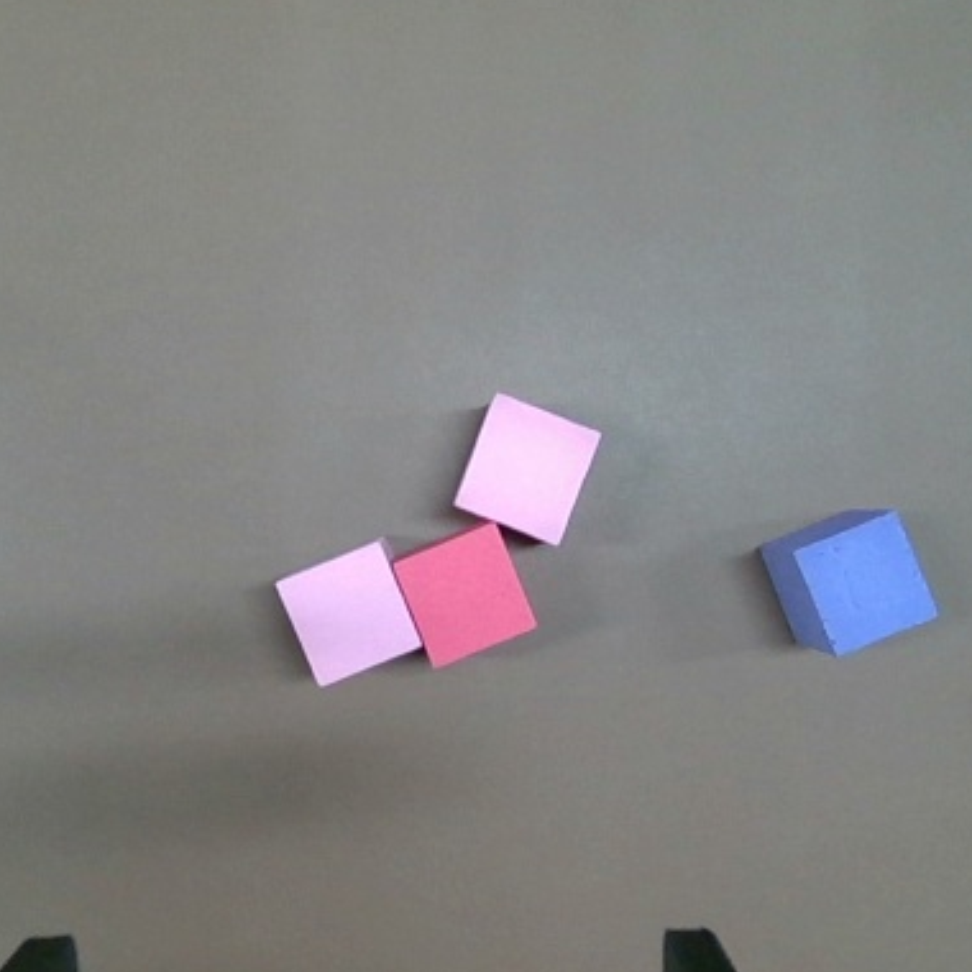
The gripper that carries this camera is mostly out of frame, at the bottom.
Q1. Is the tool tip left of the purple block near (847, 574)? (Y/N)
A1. Y

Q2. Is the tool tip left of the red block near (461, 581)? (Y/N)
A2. Y

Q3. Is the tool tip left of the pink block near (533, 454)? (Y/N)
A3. Y

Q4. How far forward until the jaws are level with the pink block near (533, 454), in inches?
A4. approximately 14.2 in

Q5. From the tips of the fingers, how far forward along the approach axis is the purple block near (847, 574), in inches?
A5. approximately 14.0 in

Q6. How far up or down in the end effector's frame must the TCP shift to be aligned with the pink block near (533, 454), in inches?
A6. up by 3.4 in

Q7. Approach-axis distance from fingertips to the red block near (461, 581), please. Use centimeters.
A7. approximately 35.8 cm

